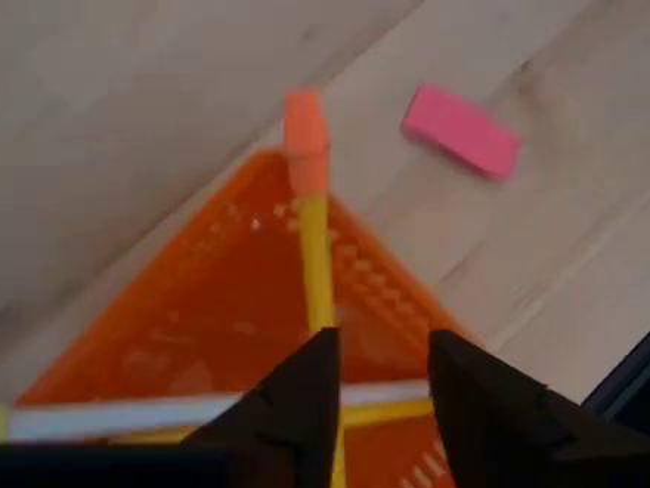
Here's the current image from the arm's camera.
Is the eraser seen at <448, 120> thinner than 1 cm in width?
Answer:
no
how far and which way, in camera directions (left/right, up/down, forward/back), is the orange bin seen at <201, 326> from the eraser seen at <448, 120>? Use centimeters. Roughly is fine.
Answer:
left 10 cm / down 9 cm / back 2 cm
